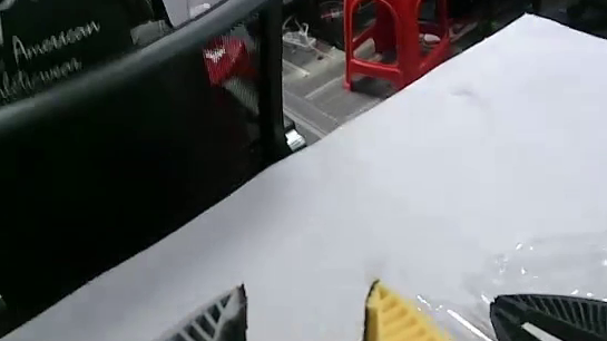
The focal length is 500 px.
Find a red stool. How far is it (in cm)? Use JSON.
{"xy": [395, 1], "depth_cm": 157.9}
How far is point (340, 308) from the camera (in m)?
0.431
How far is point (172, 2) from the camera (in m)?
2.002
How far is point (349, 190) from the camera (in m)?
0.526
